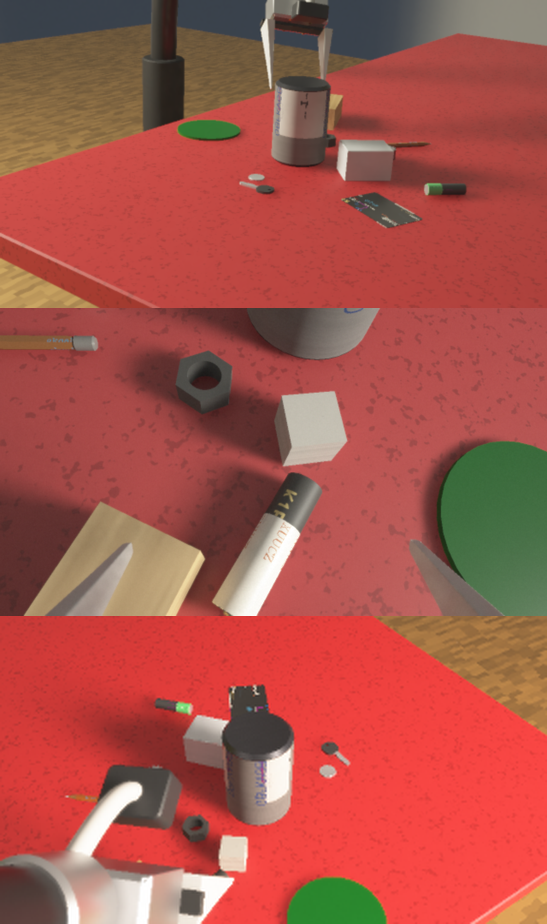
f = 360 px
[INFO] farther target (the nut located at <200, 369>, the cube located at <309, 428>): nut
[INFO] estimated 3D distance, the battery located at <268, 547> to the cube located at <309, 428> (centimetres): 5.5
[INFO] distance from camera to the coaster located at <498, 524> (centimetres): 17.8
[INFO] the battery located at <268, 547> distance to camera (centimetres): 14.6
